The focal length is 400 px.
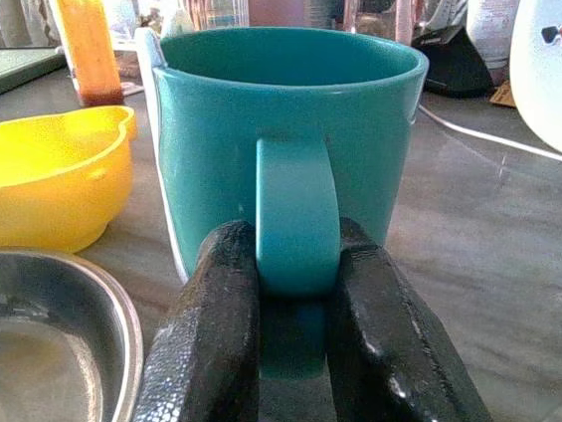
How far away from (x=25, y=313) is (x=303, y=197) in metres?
0.14

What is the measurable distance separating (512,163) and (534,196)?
1.87 inches

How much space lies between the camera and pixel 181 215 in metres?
0.11

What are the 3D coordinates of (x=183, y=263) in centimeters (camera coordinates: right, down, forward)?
(-3.0, 1.6, 12.3)

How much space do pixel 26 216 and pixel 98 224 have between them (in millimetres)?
38

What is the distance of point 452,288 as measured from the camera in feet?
0.59

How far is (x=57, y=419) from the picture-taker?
127 millimetres

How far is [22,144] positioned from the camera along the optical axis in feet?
0.79

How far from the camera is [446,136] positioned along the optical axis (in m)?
0.34

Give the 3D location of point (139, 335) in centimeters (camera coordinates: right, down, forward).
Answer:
(-4.9, 4.3, 13.6)

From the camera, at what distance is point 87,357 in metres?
0.14

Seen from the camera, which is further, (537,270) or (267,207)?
(537,270)

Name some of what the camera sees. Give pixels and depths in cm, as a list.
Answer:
- teal mug [286,142]: 8.5 cm

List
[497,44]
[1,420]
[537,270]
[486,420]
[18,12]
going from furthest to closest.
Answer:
1. [18,12]
2. [497,44]
3. [537,270]
4. [1,420]
5. [486,420]

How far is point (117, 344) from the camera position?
0.14 metres

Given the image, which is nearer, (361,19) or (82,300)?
(82,300)

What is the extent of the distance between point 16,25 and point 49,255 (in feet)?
3.92

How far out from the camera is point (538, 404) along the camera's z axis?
12.9 centimetres
